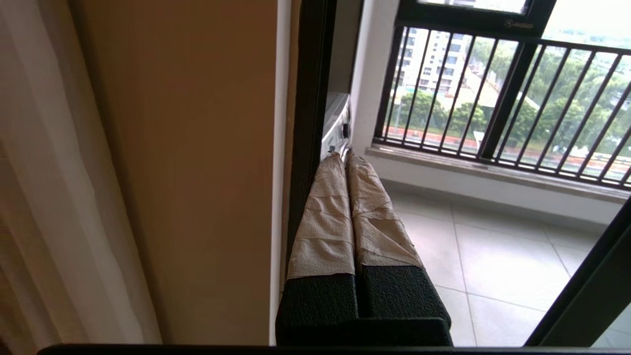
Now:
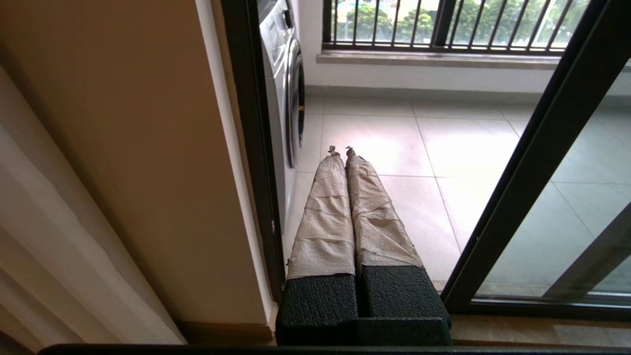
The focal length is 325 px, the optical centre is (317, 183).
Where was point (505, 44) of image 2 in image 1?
[554, 167]
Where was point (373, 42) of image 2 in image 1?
[422, 144]
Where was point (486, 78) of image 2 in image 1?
[532, 197]
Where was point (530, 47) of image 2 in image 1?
[581, 174]
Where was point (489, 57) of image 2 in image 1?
[536, 177]
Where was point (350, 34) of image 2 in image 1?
[400, 133]
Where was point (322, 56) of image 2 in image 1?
[371, 150]
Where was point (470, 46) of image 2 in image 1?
[517, 163]
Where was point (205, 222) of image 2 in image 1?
[234, 323]
